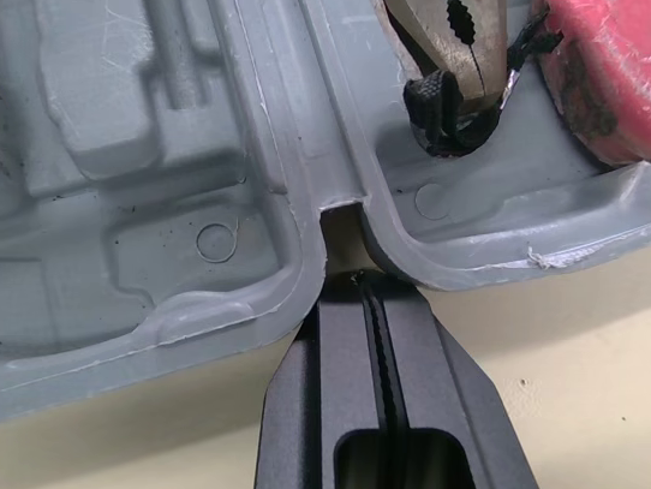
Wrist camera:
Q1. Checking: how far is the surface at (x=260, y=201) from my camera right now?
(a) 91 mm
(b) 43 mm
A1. (a)

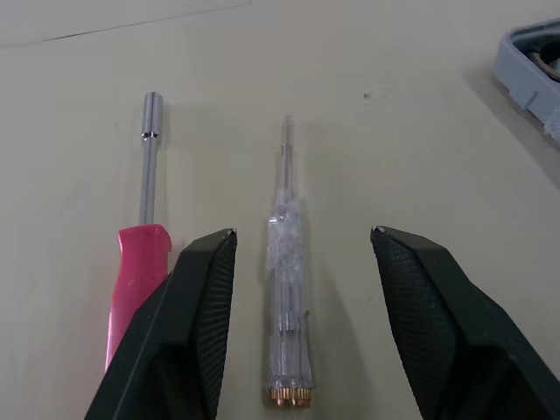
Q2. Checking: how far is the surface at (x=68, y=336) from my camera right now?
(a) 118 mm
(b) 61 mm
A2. (a)

